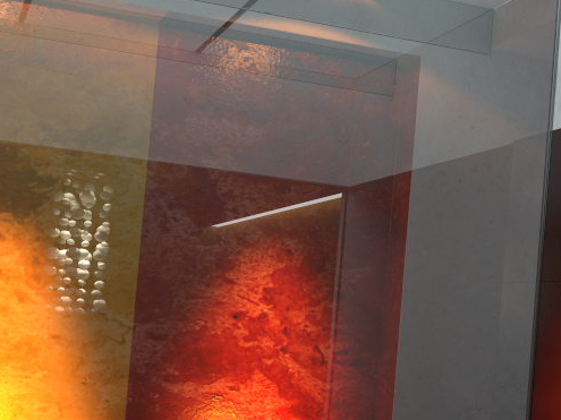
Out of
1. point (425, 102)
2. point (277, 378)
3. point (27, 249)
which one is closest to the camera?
point (27, 249)

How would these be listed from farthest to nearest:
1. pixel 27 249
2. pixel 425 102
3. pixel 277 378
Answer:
pixel 425 102, pixel 277 378, pixel 27 249

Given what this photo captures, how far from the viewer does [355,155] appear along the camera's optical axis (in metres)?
6.42

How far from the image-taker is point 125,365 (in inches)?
230

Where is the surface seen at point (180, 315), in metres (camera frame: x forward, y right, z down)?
(5.96, -0.60, 0.63)

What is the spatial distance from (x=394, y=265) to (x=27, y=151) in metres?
2.39

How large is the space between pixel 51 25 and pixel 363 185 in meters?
2.12

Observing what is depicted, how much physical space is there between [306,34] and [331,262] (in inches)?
56.2

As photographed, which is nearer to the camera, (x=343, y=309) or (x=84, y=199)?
(x=84, y=199)

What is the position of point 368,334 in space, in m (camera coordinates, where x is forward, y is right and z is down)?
(6.36, 0.56, 0.79)

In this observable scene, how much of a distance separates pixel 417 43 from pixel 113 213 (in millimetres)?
2283

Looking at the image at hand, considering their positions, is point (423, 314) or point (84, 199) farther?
point (423, 314)

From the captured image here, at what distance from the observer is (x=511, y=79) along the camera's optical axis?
6840mm

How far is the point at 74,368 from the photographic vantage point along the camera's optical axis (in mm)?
5733

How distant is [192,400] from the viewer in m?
5.94

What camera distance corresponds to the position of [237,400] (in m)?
6.04

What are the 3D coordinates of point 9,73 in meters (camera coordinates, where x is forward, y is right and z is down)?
(5.76, -1.54, -0.77)

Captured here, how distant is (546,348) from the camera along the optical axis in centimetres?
661

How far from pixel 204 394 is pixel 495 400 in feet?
6.56

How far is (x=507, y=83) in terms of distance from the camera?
6.83m

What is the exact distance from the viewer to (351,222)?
6379 mm

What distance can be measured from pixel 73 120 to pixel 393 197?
2.07 metres

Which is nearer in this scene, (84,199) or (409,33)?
(84,199)
